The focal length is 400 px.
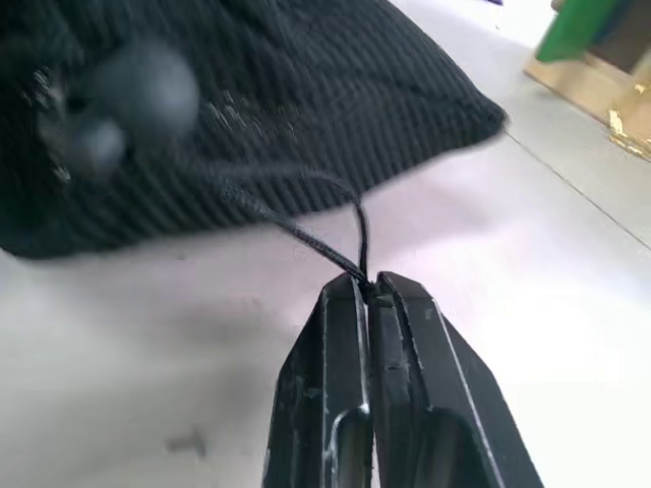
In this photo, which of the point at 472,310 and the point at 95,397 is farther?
the point at 472,310

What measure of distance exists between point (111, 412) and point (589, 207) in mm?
213

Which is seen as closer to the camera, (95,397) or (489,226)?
(95,397)

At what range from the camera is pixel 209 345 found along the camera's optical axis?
0.319 ft

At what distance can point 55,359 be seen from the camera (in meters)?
0.09

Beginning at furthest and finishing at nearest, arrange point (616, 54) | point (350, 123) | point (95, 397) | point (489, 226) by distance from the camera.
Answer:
point (616, 54) → point (489, 226) → point (350, 123) → point (95, 397)

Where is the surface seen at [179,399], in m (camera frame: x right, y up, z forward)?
(-0.031, -0.034, 0.088)

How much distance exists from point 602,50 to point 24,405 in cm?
34.3

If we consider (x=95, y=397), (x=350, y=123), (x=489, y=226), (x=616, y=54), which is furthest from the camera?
(x=616, y=54)

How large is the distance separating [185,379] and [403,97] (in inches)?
3.74

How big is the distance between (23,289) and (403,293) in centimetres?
9.0

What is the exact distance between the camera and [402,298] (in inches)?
3.01

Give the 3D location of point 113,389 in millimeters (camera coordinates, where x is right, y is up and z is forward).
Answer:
(-45, -32, 86)

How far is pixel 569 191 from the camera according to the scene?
0.651 feet

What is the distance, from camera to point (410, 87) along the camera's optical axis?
115mm

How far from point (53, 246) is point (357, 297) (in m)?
0.08

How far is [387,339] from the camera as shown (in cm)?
7.0

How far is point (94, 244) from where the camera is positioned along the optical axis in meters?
0.10

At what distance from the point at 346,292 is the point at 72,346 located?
0.210ft

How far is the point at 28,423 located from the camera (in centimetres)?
7.9

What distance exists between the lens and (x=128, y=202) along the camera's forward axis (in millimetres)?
94

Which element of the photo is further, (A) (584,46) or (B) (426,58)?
(A) (584,46)

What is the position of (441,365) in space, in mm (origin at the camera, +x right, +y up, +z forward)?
(19, -19, 63)
